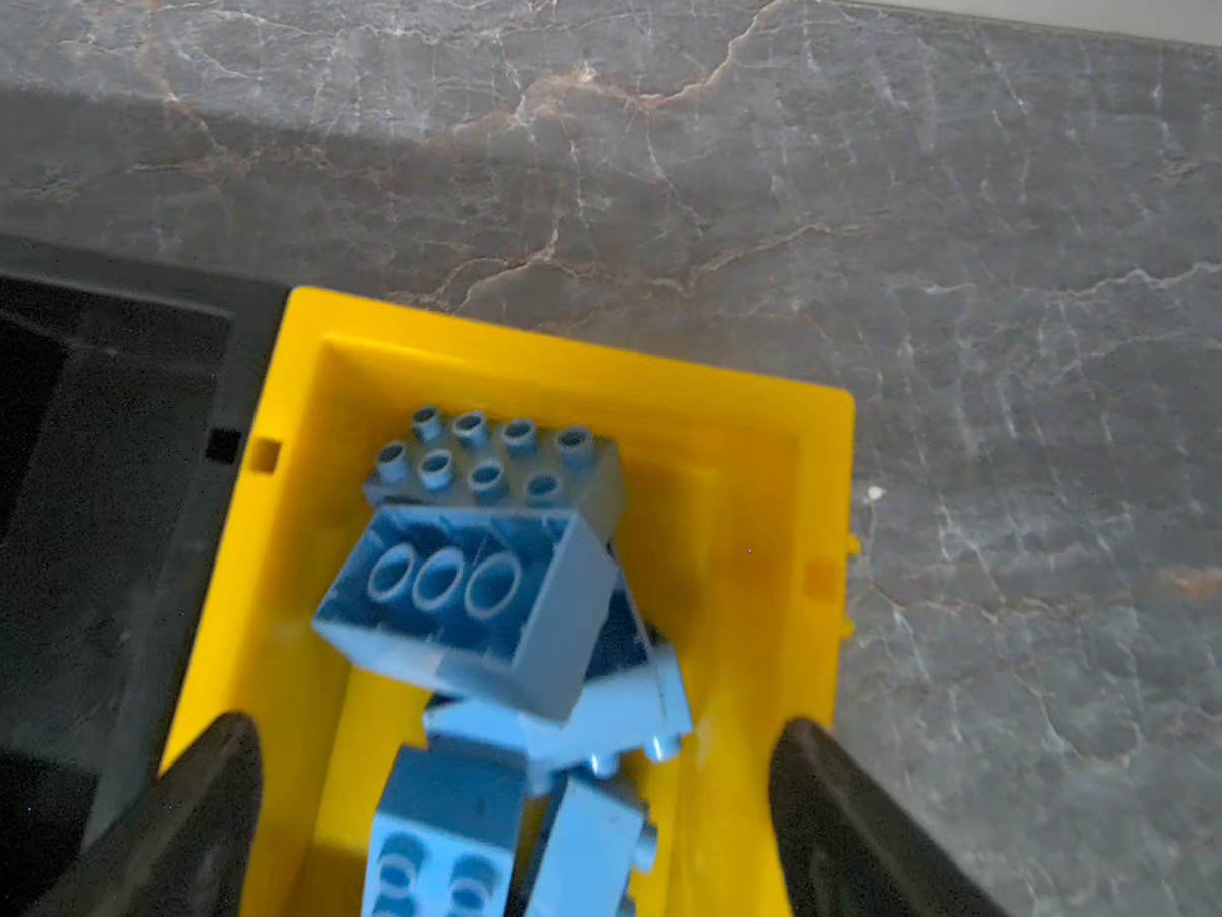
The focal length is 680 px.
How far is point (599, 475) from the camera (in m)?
0.154
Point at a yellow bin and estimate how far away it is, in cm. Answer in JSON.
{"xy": [704, 584], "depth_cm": 19.5}
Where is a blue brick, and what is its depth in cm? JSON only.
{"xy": [469, 463], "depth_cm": 16.2}
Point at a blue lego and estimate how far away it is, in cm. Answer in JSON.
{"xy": [454, 803], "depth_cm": 15.0}
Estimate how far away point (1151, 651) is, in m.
0.187
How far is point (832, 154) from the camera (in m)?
0.230
